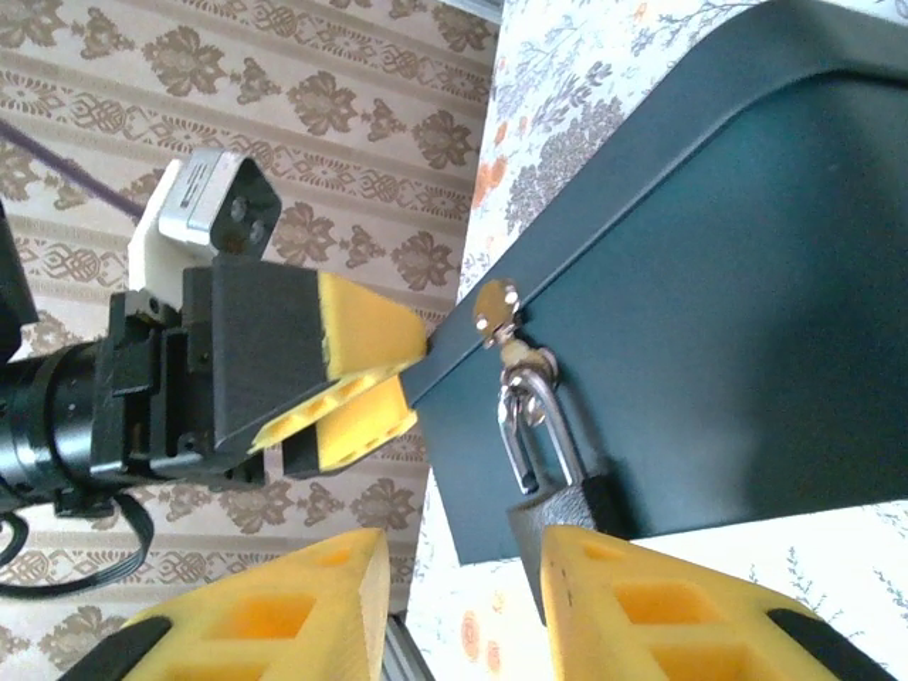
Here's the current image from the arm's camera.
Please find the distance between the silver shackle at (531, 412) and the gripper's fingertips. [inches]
1.9
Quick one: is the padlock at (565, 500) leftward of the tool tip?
Nope
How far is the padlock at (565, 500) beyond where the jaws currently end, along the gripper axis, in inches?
0.8
